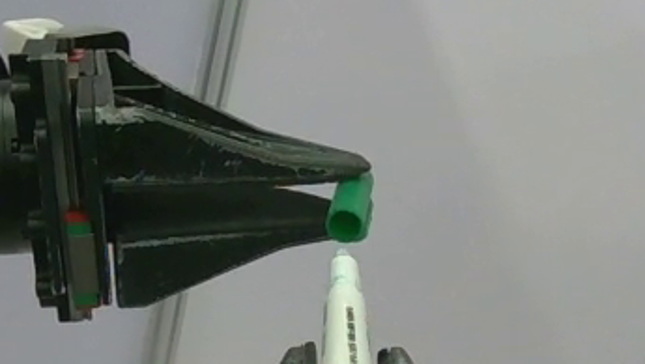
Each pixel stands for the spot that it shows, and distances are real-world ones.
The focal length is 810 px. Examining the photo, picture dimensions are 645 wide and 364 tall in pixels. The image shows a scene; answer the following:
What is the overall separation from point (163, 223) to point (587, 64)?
0.63 m

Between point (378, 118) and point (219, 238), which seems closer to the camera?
point (219, 238)

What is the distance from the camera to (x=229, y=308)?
3.301 ft

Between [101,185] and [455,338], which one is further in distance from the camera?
[455,338]

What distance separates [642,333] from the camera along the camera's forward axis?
74.2 cm

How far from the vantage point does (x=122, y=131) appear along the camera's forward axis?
0.23 metres

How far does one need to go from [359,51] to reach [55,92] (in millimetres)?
708

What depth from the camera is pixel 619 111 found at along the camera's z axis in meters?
0.76

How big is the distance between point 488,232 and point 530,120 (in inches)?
4.72

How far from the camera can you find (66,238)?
0.774 ft

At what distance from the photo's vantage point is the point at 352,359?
0.499 ft

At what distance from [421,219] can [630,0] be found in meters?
0.30

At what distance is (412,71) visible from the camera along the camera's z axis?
0.88 m

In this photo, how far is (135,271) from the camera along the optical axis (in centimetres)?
24.5

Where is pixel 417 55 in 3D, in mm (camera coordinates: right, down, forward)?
(103, -133, 876)

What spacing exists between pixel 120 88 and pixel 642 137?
59.2 centimetres

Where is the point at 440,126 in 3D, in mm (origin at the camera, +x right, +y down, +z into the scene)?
(125, -58, 860)

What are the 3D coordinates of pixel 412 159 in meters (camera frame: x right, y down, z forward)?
(0.098, -0.023, 0.877)

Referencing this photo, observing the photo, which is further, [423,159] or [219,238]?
[423,159]

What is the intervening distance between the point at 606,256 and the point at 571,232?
41mm

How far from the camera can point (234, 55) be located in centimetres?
100.8
